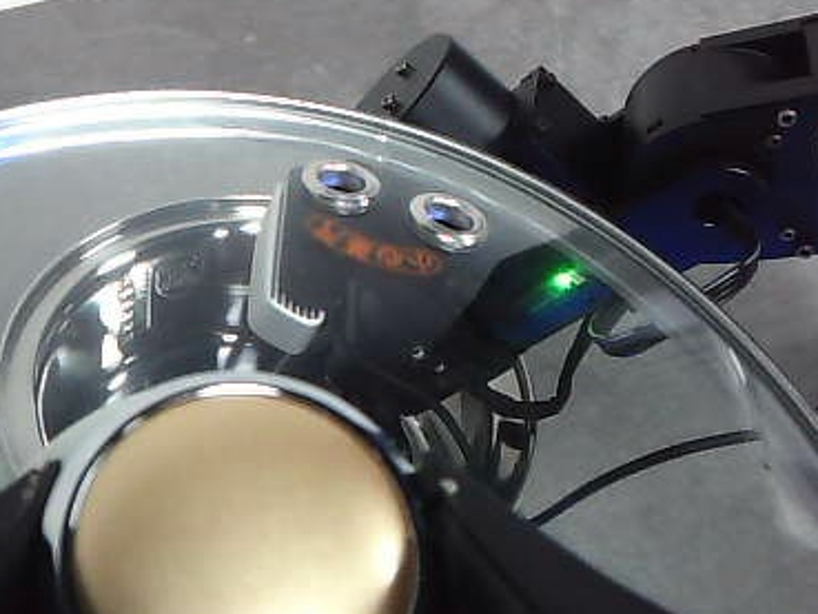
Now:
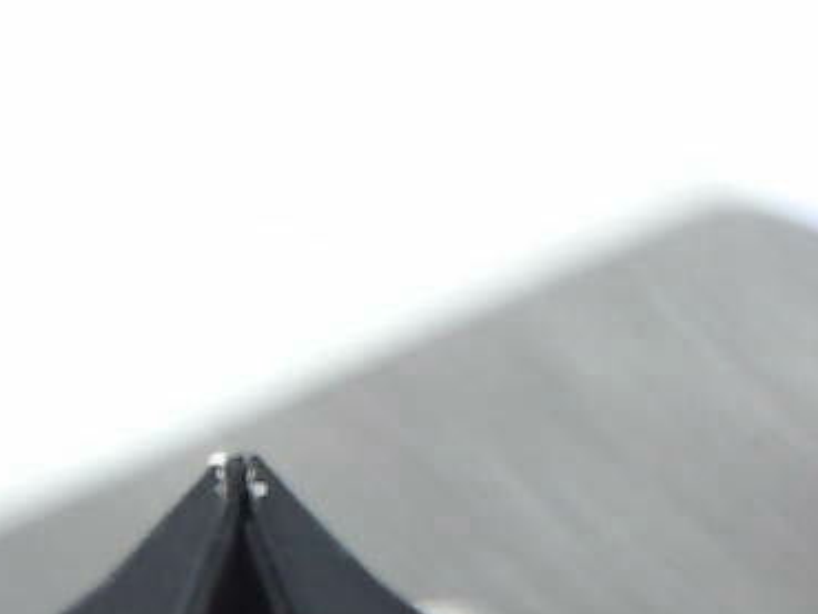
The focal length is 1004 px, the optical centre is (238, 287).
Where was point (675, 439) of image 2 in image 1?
hidden
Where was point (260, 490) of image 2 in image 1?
on the gripper
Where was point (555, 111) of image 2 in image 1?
out of view
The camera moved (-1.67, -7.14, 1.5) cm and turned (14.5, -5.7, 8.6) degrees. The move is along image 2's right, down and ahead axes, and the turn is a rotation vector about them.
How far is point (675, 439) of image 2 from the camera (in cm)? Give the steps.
In image 1: hidden, so can't triangulate
Estimated depth ≈ 78.0 cm
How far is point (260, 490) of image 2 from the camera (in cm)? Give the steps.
In image 1: it moves with the camera, so can't triangulate
Estimated depth ≈ 11.8 cm
